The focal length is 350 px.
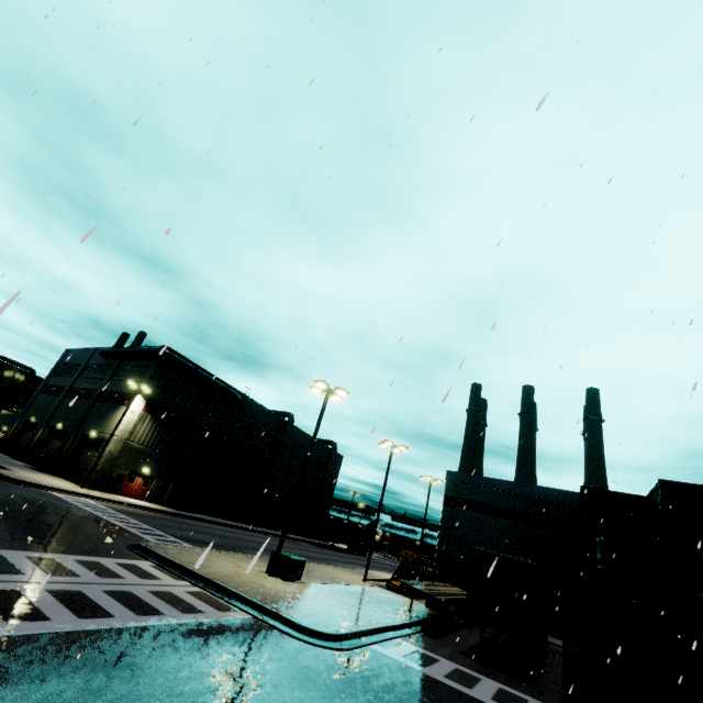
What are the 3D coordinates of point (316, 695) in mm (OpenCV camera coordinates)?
(-723, 7198, 7348)

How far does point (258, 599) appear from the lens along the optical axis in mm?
12266

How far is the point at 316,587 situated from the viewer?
17.8 meters

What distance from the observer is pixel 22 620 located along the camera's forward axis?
6.86 meters

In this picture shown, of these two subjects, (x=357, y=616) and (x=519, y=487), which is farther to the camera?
(x=519, y=487)

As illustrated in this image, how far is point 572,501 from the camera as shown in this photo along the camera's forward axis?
100ft

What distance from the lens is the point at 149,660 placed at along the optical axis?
677 cm

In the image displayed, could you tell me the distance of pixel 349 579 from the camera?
24.1 metres

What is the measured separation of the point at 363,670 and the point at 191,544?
15.5 m

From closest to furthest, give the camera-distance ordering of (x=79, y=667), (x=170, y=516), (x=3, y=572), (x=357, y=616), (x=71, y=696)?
(x=71, y=696) → (x=79, y=667) → (x=3, y=572) → (x=357, y=616) → (x=170, y=516)

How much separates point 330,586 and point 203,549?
23.2 ft

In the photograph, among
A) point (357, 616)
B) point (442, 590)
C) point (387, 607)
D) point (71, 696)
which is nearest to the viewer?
point (71, 696)

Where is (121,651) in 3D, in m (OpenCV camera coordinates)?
(-4.44, 5.79, 6.78)

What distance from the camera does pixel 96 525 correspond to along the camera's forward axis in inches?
711

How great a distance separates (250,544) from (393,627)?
1894cm

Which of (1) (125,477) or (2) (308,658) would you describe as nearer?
(2) (308,658)

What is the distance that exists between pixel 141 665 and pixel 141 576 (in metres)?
6.49

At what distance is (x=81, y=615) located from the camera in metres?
7.78

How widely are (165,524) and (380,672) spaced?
878 inches

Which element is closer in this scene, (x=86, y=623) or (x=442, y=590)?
(x=86, y=623)

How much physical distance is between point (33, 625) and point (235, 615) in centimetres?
553

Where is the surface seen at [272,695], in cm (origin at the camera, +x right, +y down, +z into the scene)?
(-153, 669, 683)

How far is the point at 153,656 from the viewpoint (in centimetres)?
697
